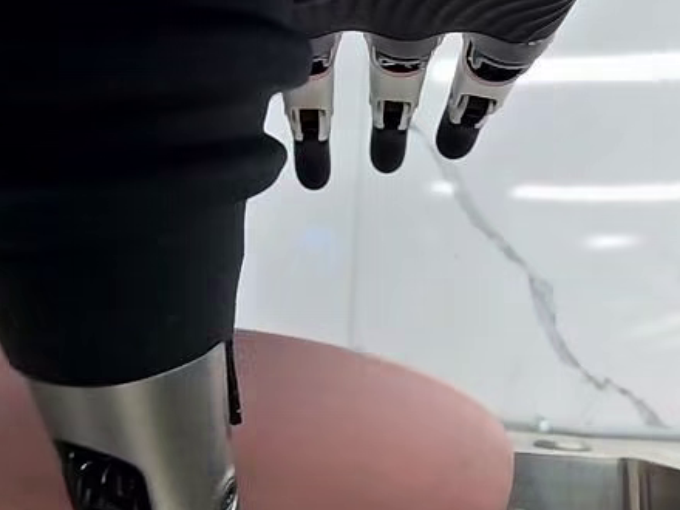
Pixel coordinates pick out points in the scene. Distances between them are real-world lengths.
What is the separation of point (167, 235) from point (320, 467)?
0.288 ft

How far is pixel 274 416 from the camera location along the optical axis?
0.11 meters

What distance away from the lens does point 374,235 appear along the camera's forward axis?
0.43 metres

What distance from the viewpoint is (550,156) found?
0.44 meters

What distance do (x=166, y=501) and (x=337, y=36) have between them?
0.10 metres

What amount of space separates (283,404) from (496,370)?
0.994 ft

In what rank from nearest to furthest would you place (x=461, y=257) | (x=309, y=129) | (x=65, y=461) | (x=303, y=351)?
(x=65, y=461) < (x=303, y=351) < (x=309, y=129) < (x=461, y=257)

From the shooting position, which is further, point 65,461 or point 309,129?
point 309,129

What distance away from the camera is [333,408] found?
114 millimetres

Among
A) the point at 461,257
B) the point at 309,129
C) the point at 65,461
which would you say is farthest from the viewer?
the point at 461,257

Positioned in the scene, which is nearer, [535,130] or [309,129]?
[309,129]

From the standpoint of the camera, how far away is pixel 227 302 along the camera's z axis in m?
0.06

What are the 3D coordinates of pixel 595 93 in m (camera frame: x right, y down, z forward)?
(0.245, -0.154, 0.454)

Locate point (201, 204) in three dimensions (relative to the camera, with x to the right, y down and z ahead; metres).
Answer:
(-0.015, -0.005, 0.052)

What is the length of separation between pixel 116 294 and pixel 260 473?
8.0 cm

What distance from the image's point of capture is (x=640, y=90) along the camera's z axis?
0.45m

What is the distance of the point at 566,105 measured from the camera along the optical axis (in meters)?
0.45

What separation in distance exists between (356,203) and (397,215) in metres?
0.04

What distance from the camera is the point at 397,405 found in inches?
4.57

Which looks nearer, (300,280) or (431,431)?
(431,431)

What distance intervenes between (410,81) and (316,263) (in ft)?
1.00

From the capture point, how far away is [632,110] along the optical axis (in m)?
0.44

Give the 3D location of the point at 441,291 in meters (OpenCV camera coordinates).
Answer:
(0.088, 0.032, 0.405)
